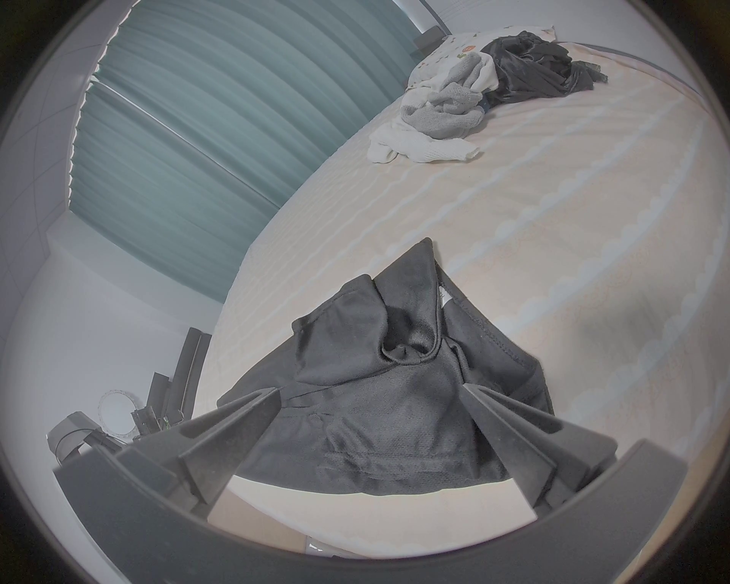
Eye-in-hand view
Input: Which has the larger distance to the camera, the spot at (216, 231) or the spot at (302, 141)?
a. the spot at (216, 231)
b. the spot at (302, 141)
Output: a
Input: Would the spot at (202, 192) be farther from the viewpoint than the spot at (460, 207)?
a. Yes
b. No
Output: a
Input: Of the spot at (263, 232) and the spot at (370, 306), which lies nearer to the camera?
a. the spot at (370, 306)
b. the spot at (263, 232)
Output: a
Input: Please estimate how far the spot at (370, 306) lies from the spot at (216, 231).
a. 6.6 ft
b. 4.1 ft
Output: a
